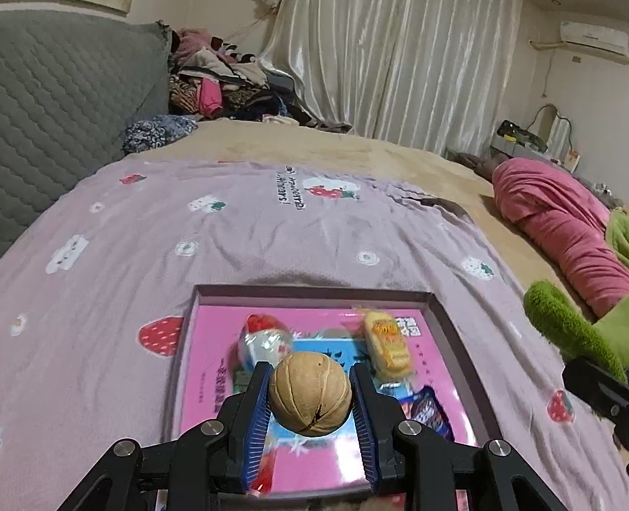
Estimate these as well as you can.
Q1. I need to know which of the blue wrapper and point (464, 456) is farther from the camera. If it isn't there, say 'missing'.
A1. the blue wrapper

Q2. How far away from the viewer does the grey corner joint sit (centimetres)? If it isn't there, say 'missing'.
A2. missing

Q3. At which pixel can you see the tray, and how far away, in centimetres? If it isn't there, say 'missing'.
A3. (456, 346), 31.6 cm

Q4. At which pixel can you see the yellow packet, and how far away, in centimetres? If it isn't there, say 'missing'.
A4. (387, 345), 29.1 cm

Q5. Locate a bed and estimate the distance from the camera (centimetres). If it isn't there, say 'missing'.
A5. (77, 325), 26.3 cm

